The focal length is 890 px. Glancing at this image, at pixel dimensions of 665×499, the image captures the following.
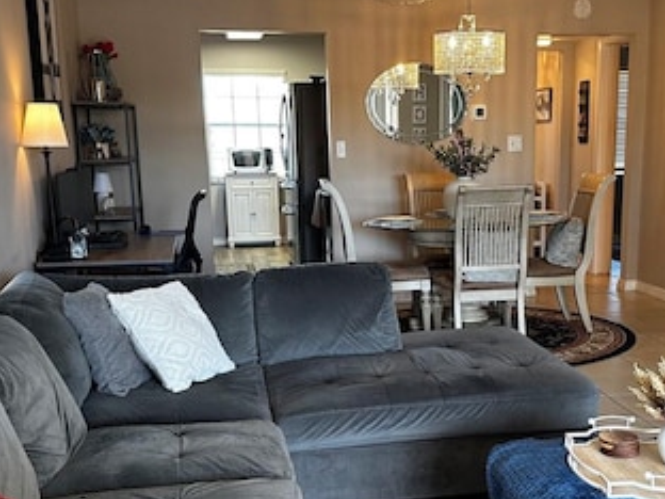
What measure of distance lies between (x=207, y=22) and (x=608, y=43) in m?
3.73

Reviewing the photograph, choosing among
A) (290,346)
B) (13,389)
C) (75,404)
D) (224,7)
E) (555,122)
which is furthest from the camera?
(555,122)

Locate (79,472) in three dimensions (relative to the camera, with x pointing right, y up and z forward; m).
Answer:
(-0.69, -0.61, 2.46)

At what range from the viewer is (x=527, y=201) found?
5244 mm

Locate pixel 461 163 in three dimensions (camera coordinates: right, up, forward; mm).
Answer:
(906, 598, 6233)

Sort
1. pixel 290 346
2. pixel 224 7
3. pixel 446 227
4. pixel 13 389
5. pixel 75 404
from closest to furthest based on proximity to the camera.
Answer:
pixel 13 389 → pixel 75 404 → pixel 290 346 → pixel 446 227 → pixel 224 7

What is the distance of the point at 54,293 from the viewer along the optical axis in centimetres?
332

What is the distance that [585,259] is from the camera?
5.73 m

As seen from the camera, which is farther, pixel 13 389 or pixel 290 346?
pixel 290 346

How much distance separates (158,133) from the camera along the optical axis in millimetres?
7016

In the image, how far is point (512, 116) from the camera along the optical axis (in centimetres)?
733

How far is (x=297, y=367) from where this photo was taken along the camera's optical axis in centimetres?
349

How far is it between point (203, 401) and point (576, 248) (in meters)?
3.38

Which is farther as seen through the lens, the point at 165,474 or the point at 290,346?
the point at 290,346

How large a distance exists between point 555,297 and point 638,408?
9.59 feet

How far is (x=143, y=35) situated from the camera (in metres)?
6.88

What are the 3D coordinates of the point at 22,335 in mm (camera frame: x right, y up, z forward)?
(-912, -260, 2709)

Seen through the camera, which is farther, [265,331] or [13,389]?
[265,331]

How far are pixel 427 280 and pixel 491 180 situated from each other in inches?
82.2

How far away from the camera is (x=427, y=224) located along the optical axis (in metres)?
5.74

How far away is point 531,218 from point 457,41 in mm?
1307

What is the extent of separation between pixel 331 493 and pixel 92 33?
190 inches

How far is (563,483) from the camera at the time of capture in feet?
6.95
